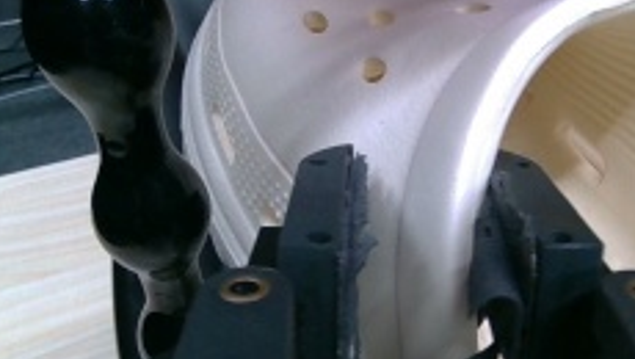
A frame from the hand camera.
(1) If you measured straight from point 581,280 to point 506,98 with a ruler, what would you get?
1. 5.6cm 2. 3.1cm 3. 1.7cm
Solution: 2. 3.1cm
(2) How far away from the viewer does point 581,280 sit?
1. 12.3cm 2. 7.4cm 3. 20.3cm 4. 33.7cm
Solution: 2. 7.4cm
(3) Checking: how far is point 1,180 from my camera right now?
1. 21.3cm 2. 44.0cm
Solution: 2. 44.0cm
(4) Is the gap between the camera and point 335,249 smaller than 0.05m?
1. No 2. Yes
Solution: 1. No
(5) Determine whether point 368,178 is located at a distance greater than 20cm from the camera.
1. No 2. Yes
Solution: 1. No
